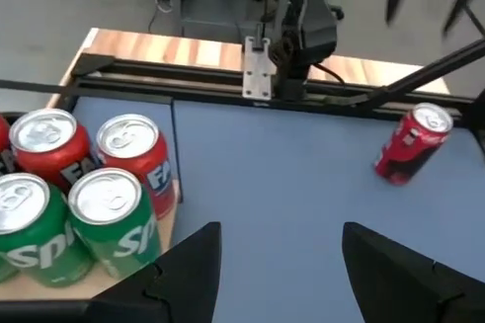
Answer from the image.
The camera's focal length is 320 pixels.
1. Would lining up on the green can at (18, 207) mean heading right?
No.
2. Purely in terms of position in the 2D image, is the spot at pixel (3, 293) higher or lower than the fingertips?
Lower.
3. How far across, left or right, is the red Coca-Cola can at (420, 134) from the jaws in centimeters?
Right: 21.7 cm.
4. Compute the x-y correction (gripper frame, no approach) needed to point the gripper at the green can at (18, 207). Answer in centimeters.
Left: 18.7 cm, down: 4.5 cm.
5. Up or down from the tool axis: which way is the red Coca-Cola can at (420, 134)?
Down.
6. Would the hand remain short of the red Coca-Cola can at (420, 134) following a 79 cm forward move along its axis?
No.
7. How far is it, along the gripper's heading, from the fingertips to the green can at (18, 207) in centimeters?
12.0 cm.
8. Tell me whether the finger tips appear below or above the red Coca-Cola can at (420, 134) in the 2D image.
Below.
